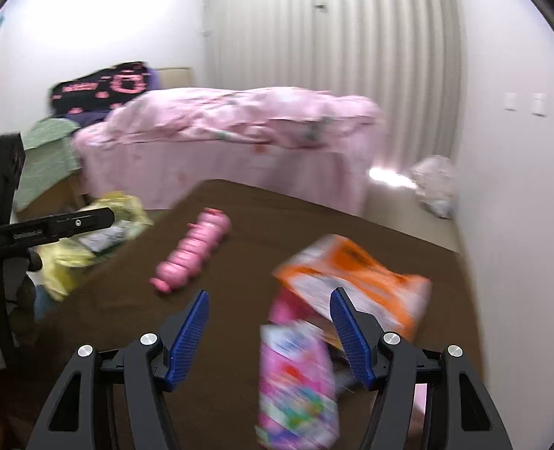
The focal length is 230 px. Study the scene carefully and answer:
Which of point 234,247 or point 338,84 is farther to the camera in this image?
point 338,84

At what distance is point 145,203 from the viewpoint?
903mm

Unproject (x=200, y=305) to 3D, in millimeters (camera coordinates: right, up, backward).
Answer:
(-35, -36, -98)

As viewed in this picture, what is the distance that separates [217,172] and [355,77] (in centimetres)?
187.5

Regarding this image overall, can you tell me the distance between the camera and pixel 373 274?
0.803 ft

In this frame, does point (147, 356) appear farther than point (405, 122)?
No

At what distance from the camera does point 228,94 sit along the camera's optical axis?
79.2 cm

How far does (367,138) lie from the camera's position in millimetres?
799

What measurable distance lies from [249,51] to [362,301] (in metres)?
2.73

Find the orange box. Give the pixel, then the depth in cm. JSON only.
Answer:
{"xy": [359, 278], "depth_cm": 23.6}

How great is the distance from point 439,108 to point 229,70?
2.25m

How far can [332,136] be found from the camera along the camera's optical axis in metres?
0.49

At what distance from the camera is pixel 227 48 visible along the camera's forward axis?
83.07 inches

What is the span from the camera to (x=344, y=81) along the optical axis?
181.7 cm

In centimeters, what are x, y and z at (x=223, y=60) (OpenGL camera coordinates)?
(-60.7, 195.7, -220.8)

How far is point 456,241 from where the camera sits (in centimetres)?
118.2

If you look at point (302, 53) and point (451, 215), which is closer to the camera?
point (451, 215)

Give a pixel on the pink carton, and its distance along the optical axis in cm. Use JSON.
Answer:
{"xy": [295, 388], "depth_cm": 14.9}

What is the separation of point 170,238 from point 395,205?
5.357ft
